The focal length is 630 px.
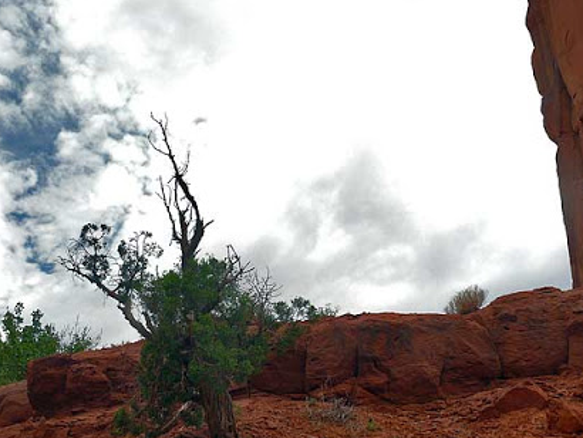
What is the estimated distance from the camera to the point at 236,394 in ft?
46.5

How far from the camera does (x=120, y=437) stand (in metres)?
12.6

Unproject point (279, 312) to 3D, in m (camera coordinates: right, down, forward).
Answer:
(-0.29, 2.07, 14.06)

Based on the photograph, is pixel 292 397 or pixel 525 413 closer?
pixel 525 413

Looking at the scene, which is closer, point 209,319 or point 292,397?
point 209,319

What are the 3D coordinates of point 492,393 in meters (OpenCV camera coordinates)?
(3.87, 3.36, 12.55)

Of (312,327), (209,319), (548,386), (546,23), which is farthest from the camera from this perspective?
(546,23)

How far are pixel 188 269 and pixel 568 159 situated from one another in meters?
26.7

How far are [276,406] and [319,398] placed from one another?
91cm

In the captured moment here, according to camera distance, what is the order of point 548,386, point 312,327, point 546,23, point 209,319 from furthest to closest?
1. point 546,23
2. point 312,327
3. point 548,386
4. point 209,319

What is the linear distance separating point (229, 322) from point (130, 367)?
18.9 ft

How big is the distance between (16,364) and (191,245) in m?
24.2

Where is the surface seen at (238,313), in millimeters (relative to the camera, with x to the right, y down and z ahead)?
(-910, 1585, 10576)

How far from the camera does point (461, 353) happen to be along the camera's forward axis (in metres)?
13.8

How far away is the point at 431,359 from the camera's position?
44.8 feet

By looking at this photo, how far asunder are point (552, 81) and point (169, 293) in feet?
92.8

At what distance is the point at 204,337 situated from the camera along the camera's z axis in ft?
31.2

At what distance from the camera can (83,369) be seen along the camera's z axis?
15.1 m

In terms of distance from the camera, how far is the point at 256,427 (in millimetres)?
11464

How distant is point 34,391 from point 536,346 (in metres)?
11.6

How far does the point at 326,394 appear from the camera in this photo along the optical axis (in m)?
13.4

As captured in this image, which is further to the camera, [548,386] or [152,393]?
[548,386]

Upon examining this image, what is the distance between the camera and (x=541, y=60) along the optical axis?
33.1m
